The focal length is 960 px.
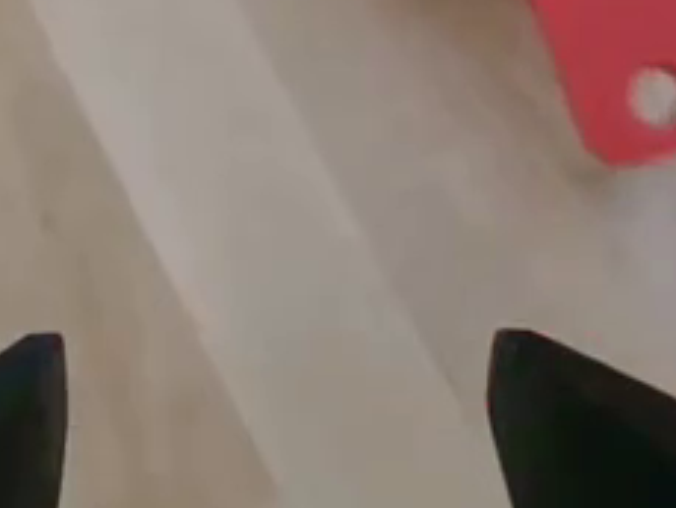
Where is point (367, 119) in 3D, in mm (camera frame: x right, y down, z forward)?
(6, -32, 232)

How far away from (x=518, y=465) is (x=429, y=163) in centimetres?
13.4

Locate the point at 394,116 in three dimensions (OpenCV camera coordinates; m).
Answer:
(0.012, -0.033, 0.232)

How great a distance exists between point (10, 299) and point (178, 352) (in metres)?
0.046

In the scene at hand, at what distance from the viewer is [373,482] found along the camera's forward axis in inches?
8.91

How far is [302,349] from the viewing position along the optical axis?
0.753 ft

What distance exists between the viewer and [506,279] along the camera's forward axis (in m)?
0.227

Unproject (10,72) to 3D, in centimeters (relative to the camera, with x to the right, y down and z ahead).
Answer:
(-8.6, -4.7, 23.9)

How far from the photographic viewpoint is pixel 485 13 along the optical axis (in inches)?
9.12

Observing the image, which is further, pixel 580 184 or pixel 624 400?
pixel 580 184

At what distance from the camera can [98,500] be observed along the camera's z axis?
0.230 meters

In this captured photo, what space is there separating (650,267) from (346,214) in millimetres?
68

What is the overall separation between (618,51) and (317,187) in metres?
0.078

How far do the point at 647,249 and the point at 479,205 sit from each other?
0.037 m

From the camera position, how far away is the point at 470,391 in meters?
0.226

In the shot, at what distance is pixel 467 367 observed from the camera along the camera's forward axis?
227 millimetres

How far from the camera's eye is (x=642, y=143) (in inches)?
7.21

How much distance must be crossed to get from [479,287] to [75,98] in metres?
0.110

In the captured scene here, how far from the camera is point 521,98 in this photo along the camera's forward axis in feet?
0.754
